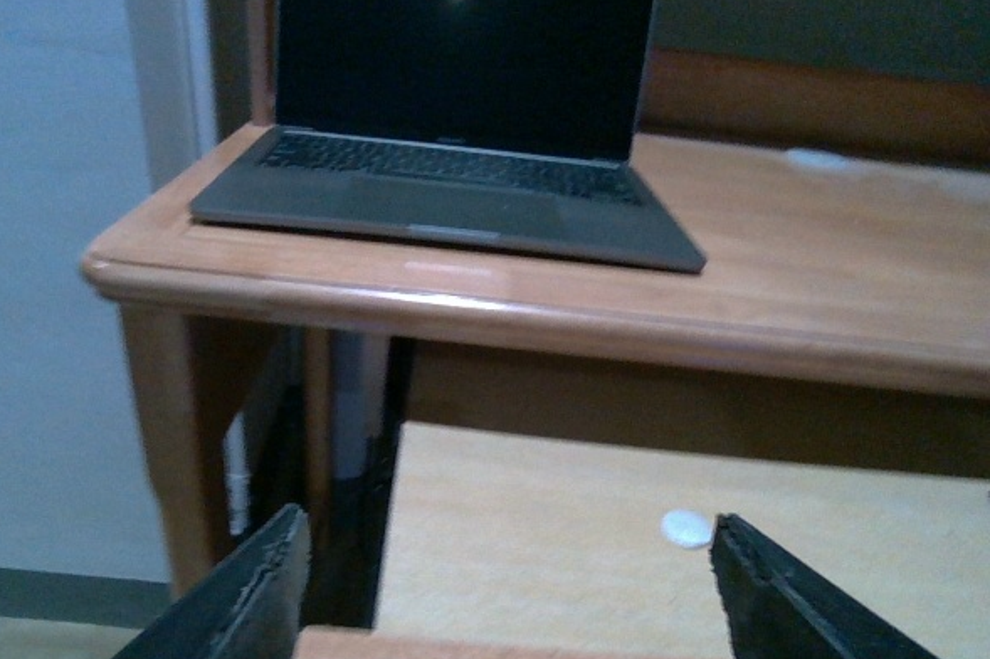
Q: The gripper needs to line up with the small white disc at (684, 527); what side-to-side move does that take?
A: Roughly 4.1in to the right for the small white disc at (684, 527).
Q: Would a 3in advance of the TCP along its approach vector fall short of the small white disc at (684, 527)? True or false?
A: true
Q: Tell me the along-axis distance from the gripper's tips to the desk leg at (195, 365).
A: Approximately 10.3in.
Q: Which side would I find the desk leg at (195, 365) on relative to my fingers, left or right?
A: Left, I think.
